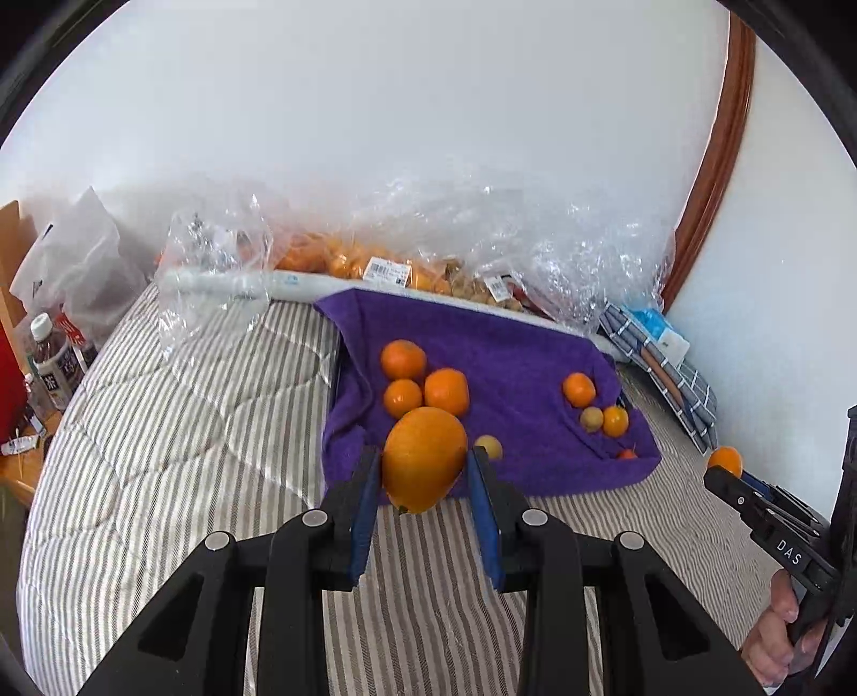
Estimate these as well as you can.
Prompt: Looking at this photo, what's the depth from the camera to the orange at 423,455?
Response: 11.0 centimeters

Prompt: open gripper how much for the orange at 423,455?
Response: 2.9 centimeters

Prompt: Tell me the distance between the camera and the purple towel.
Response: 36.3 centimeters

